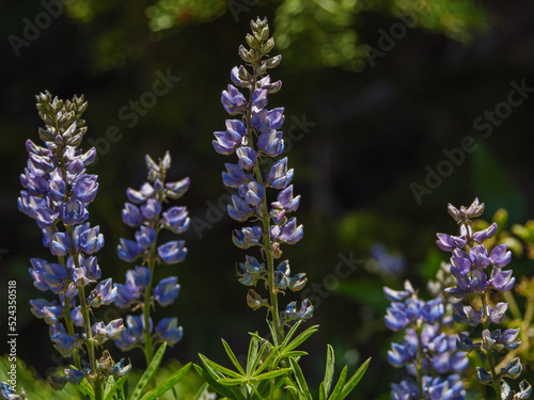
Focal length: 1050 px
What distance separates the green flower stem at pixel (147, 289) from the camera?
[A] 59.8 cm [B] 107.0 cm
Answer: [A]
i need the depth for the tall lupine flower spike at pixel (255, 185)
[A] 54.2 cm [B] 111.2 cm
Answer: [A]
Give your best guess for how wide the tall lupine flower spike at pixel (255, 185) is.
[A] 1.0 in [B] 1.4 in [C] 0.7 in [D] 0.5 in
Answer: [B]
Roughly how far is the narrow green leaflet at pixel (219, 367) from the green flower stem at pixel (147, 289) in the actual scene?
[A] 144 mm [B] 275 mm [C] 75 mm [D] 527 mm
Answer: [C]
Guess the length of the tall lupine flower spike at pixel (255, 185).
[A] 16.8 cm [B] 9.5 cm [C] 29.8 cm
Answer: [A]
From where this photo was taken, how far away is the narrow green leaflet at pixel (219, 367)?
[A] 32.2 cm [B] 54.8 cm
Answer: [B]
